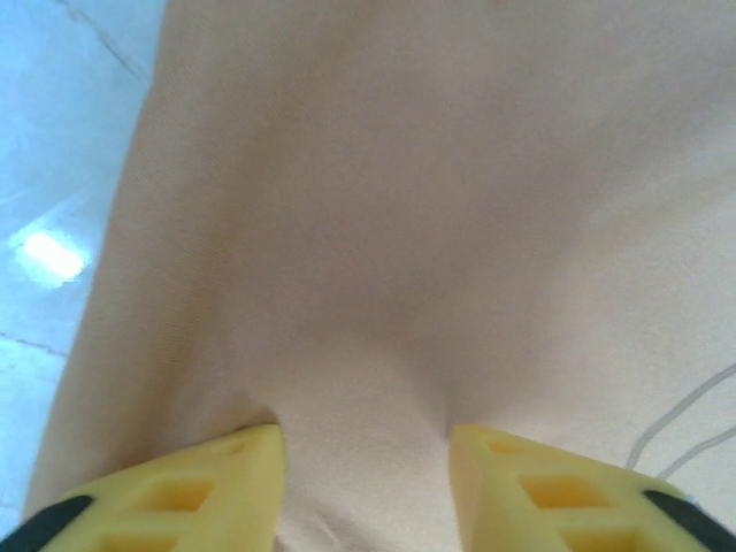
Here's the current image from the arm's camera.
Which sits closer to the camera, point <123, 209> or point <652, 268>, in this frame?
point <123, 209>
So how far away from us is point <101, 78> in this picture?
about 0.066 m
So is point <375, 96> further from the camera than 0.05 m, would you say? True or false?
true
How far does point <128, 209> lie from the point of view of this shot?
about 0.070 m
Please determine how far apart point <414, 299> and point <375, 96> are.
about 0.036 m
